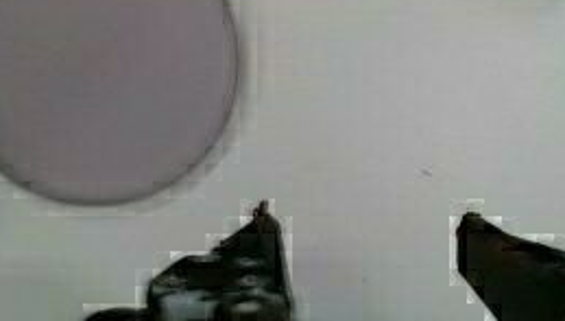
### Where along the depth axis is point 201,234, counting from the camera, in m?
0.485 m

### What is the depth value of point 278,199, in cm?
49.3 cm

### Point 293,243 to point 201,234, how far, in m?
0.067 m

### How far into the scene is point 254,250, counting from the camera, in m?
0.140 m

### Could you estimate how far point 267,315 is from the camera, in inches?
4.3 in

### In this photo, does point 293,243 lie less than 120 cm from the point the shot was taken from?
yes

